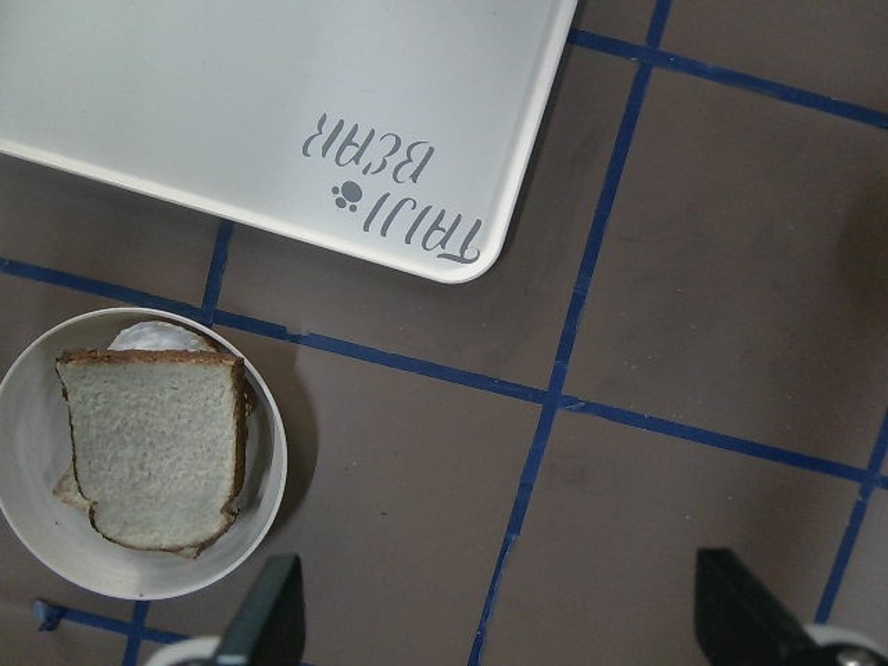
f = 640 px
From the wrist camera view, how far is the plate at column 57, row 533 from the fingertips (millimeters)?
413mm.
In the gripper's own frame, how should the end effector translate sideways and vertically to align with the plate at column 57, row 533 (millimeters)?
285mm left, 108mm down.
